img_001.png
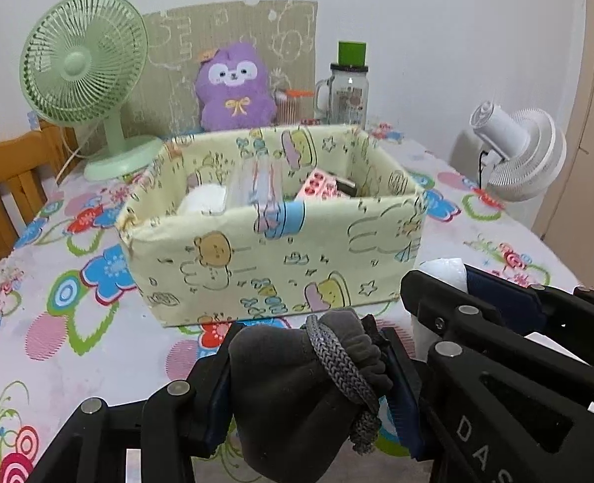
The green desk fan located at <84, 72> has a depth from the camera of thirty centimetres.
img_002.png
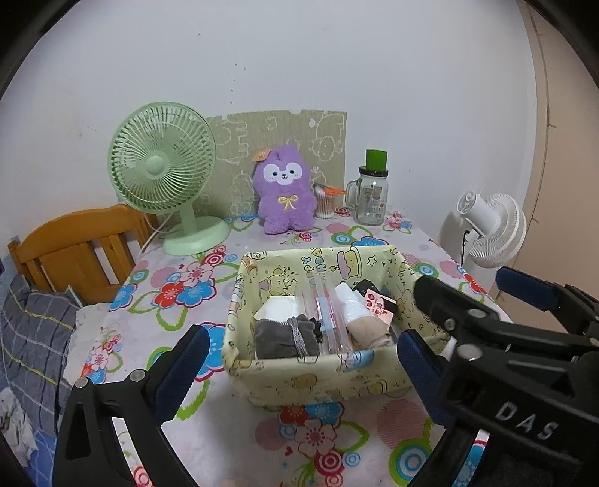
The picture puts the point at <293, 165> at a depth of fifty-one centimetres.
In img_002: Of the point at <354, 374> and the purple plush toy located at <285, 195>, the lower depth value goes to the point at <354, 374>.
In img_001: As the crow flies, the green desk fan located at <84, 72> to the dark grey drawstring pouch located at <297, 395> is forty-six centimetres.
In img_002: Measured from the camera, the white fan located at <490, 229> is fifty-eight centimetres away.
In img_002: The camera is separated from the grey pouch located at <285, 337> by seventeen centimetres.
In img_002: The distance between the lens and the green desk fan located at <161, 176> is thirty-two centimetres.
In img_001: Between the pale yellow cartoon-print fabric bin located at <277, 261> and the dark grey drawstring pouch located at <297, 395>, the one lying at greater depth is the pale yellow cartoon-print fabric bin.
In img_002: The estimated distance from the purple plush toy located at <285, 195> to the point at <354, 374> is forty-one centimetres.
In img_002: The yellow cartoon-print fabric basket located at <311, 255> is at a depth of twenty-eight centimetres.
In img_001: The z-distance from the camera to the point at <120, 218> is sixteen centimetres.
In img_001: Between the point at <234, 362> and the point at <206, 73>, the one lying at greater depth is the point at <206, 73>.
